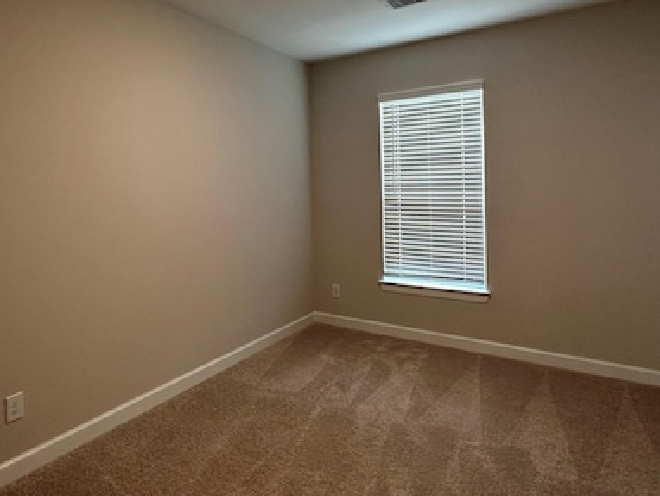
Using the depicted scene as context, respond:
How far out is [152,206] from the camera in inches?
102

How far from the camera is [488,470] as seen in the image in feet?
7.73

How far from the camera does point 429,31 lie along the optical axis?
3443 mm

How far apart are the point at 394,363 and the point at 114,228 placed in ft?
7.28

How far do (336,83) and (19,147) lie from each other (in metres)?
2.87

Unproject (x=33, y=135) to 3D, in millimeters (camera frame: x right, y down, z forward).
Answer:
(-1428, -537, 1893)

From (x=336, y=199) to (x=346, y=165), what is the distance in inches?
13.3

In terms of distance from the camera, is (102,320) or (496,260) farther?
(496,260)

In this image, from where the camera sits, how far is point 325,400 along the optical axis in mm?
2933

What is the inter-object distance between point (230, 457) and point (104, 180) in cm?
156

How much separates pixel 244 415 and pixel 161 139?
172 cm

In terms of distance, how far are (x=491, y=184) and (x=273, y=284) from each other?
1887mm

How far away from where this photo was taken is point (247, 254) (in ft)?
11.4

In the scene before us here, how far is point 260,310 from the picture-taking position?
368 centimetres

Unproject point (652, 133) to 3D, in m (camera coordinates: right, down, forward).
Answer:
(1.99, -0.76, 3.15)

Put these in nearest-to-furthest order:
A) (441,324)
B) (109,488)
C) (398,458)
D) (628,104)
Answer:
1. (109,488)
2. (398,458)
3. (628,104)
4. (441,324)

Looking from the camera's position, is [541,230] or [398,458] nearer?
[398,458]

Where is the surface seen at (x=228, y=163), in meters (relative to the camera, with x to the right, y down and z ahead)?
(-0.77, -0.64, 3.20)

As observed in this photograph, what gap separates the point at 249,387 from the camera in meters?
3.04

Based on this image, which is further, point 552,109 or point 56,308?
point 552,109

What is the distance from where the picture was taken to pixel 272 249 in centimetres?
377

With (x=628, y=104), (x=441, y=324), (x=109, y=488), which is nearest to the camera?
(x=109, y=488)

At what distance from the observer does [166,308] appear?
278 centimetres
